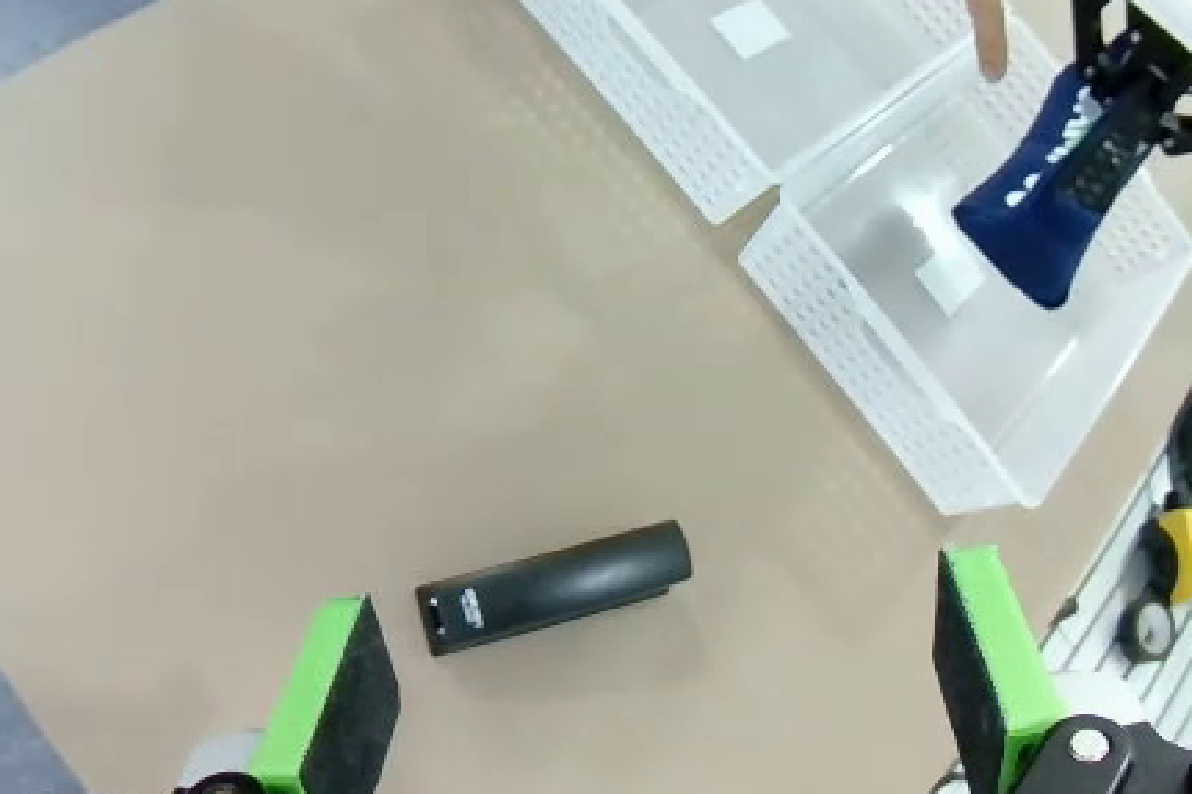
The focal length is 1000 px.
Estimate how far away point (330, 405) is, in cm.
46.0
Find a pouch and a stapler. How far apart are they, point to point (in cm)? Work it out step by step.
Pouch: at (1049, 186), depth ~ 44.8 cm
Stapler: at (551, 585), depth ~ 41.6 cm
Offset across the image ~ 30.0 cm
Depth offset = 44.8 - 41.6 = 3.2 cm
Straight-line distance = sqrt(offset across the image**2 + depth offset**2) = sqrt(30.0**2 + 3.2**2) = 30.2 cm
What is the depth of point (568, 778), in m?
0.424
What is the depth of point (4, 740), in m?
1.065
